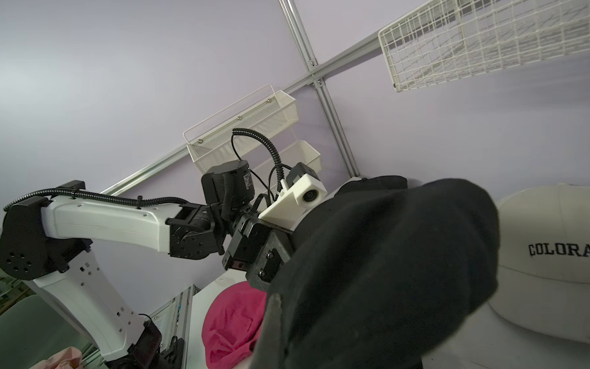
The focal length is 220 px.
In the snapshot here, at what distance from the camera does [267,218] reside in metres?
0.276

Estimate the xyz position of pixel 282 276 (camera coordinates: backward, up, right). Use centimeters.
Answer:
(-10.9, -4.2, -0.6)

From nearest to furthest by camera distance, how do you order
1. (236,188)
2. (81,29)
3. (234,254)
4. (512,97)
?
(234,254)
(236,188)
(512,97)
(81,29)

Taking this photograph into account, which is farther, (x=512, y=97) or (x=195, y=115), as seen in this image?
(x=195, y=115)

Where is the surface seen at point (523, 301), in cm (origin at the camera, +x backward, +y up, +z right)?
(-32.0, -15.0, 31.2)

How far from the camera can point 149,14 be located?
0.585 metres

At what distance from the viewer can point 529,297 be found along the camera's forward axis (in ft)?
1.049

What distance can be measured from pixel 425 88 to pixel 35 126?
96.4 cm

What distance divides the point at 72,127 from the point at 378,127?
86.5 centimetres

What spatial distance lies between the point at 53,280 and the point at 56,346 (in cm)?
115.5

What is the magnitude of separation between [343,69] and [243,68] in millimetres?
312

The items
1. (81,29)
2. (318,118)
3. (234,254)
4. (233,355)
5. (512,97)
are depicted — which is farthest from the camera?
(318,118)

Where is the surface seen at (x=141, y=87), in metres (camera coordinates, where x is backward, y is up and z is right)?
(-0.611, 0.260, -0.444)

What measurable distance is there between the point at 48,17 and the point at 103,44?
4.59 inches

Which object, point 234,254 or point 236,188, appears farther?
point 236,188

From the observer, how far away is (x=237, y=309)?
0.547 metres

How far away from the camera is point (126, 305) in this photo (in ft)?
1.414

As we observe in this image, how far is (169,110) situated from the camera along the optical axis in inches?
25.50

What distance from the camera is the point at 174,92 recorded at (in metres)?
0.643

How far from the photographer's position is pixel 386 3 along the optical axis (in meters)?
0.441

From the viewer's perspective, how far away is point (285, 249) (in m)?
0.245

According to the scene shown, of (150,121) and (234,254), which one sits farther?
(150,121)

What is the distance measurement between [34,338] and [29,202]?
1228 millimetres
